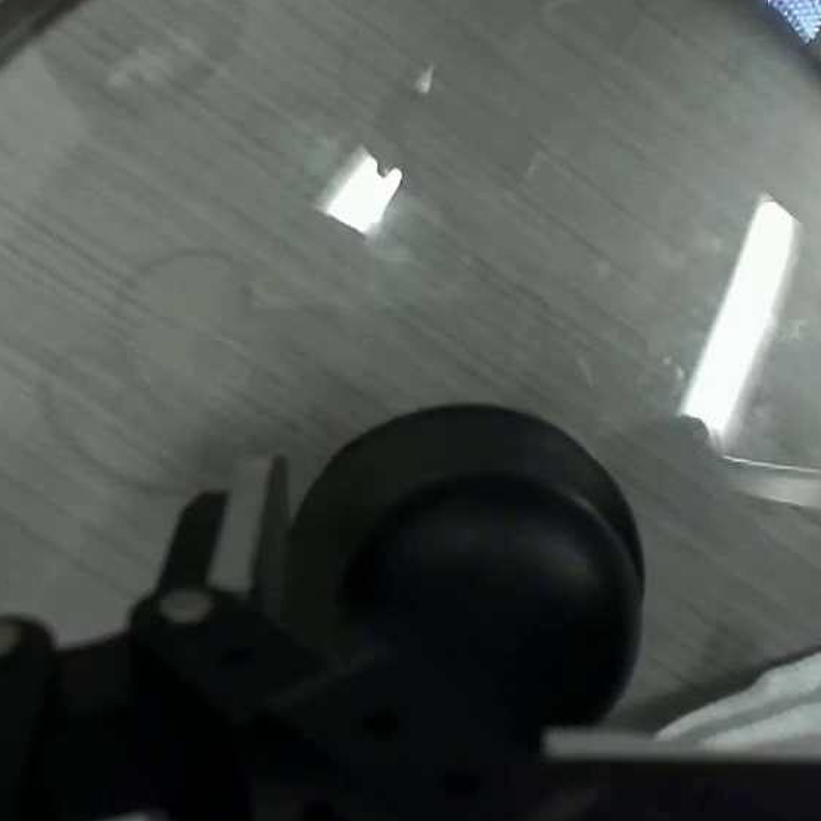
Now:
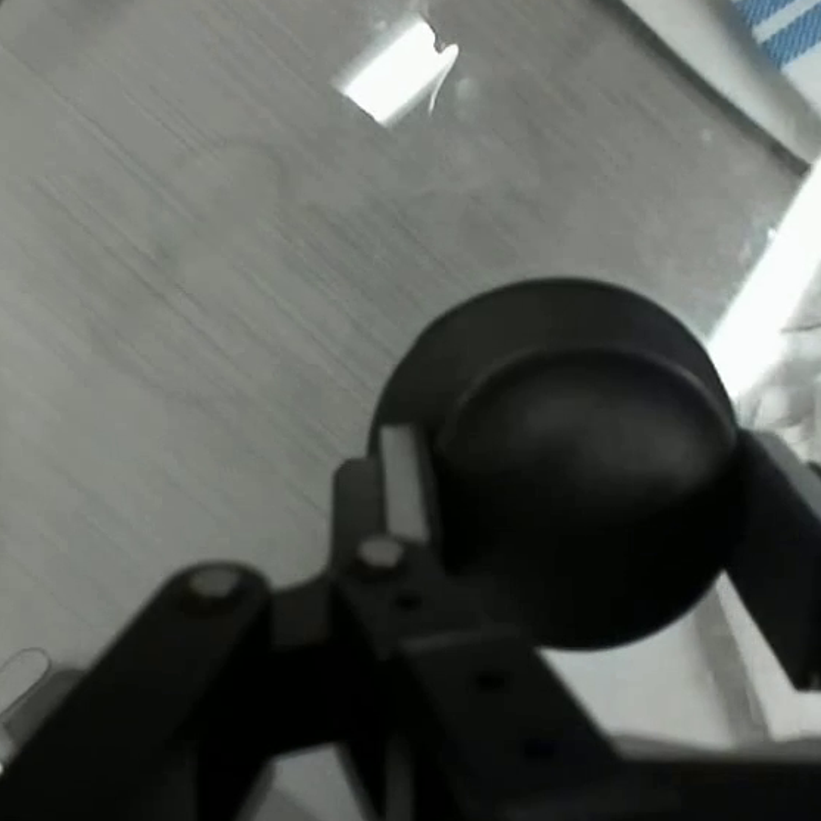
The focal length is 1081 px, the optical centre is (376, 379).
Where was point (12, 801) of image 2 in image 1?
on the gripper
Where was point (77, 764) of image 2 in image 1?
on the gripper
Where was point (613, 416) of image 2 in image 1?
moved
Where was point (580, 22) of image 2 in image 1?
out of view
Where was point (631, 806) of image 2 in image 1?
on the gripper
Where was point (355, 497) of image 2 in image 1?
on the gripper
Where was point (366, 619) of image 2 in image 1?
on the gripper
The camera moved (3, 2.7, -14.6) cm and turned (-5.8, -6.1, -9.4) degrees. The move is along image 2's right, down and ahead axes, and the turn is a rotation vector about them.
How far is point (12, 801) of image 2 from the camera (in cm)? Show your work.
In image 1: it moves with the camera, so can't triangulate
Depth by eye ≈ 8.8 cm
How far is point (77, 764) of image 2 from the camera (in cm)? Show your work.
In image 1: it moves with the camera, so can't triangulate
Depth by eye ≈ 9.2 cm
